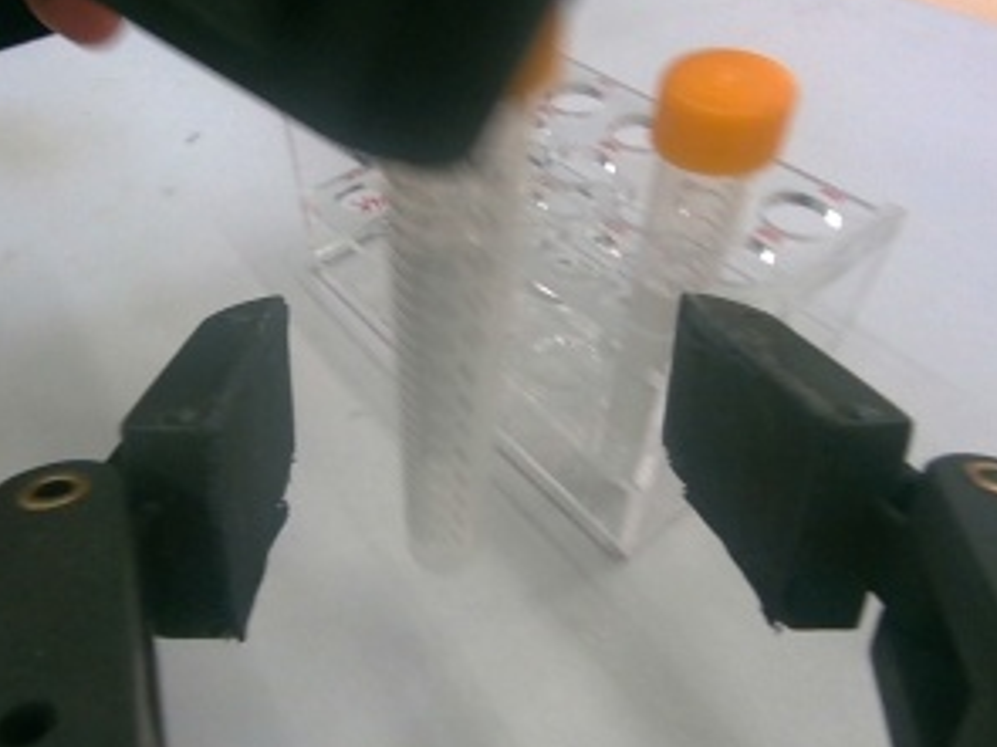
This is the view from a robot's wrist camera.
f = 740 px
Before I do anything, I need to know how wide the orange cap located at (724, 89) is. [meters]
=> 0.018
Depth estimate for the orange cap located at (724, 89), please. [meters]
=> 0.112
